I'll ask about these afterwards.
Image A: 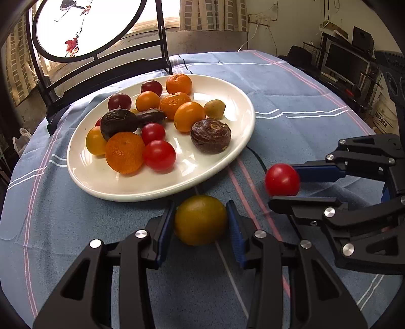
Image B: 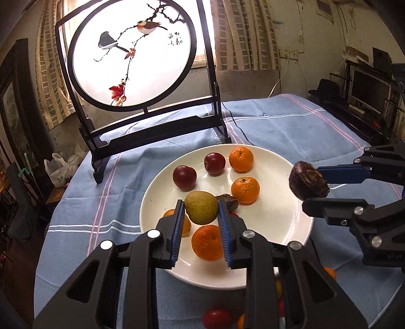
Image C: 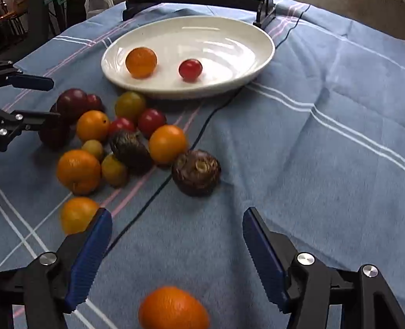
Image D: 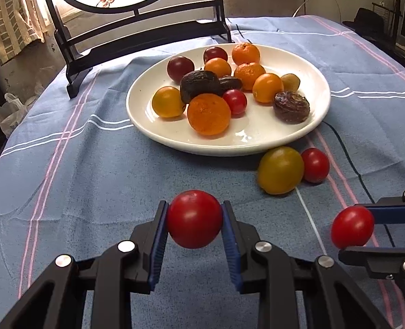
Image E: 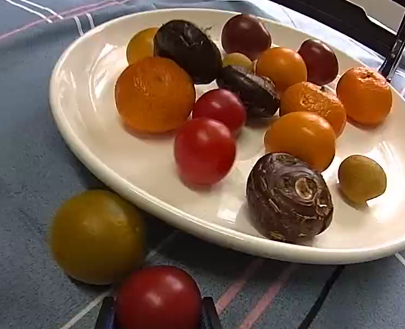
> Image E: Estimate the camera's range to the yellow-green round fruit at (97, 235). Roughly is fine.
4 inches
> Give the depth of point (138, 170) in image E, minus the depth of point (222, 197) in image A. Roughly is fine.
1 inch
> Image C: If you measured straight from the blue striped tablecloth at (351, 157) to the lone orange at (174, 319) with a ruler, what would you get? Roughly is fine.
9 inches
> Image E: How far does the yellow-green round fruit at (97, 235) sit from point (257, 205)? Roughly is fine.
3 inches
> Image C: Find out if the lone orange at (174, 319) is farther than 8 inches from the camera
no
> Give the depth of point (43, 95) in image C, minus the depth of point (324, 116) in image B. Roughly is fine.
-4 inches
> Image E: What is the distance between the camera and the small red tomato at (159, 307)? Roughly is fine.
4 inches
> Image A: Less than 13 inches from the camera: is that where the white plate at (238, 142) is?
yes
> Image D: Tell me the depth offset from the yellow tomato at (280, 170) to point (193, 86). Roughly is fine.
2 inches
